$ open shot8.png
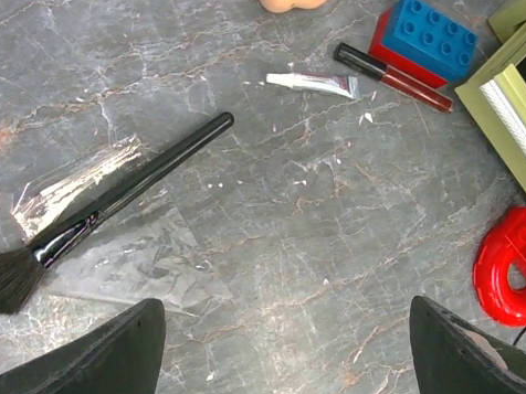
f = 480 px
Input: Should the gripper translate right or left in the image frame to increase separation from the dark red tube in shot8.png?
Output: left
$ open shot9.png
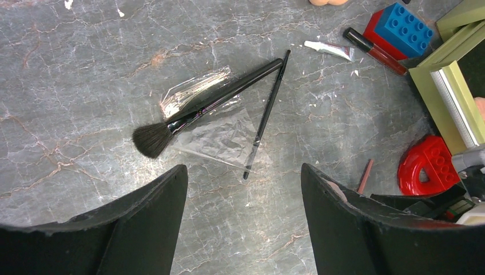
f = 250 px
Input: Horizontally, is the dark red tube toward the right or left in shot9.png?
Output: right
